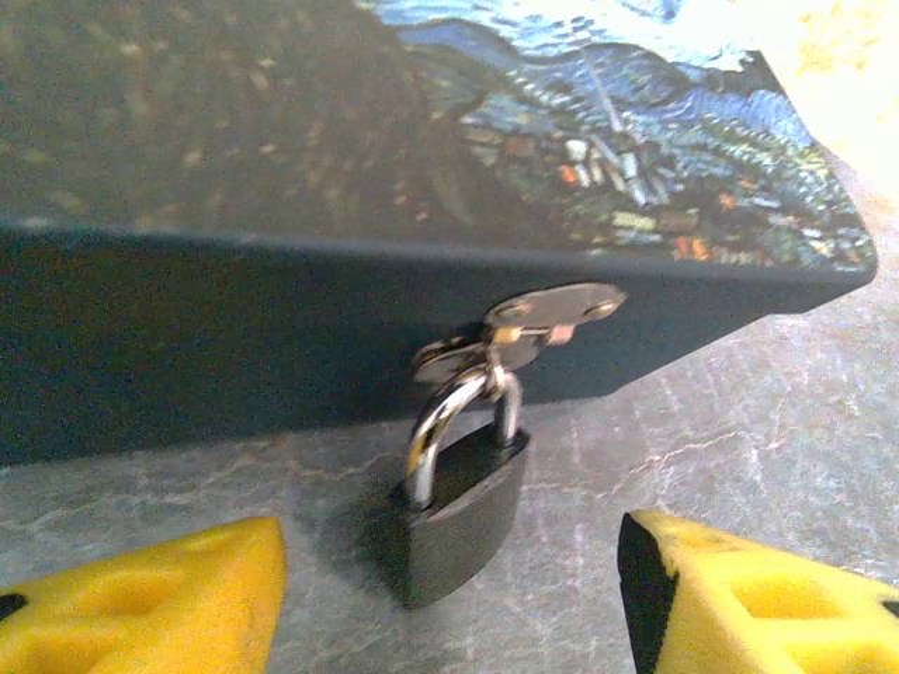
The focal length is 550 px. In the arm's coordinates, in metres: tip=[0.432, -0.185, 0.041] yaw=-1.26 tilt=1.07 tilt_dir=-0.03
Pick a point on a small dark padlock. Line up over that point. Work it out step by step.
Small dark padlock: pixel (454, 504)
Where the gripper would land: (438, 546)
Offset right in the picture ≈ -0.001 m
Offset up in the picture ≈ 0.007 m
Picture right, in the arm's axes = (cos(yaw), sin(yaw)) = (cos(-1.26), sin(-1.26)) = (0.306, -0.952)
Picture up, in the arm's axes = (-sin(yaw), cos(yaw)) = (0.952, 0.306)
Move = offset right × picture right + offset up × picture up = -0.001 × (0.306, -0.952) + 0.007 × (0.952, 0.306) = (0.006, 0.003) m
Target = tip + move = (0.432, -0.185) + (0.006, 0.003) = (0.438, -0.182) m
Length of the move = √(0.006² + 0.003²) = 0.007 m
Lined up already (within 0.02 m)? 0.007 < 0.02, so yes
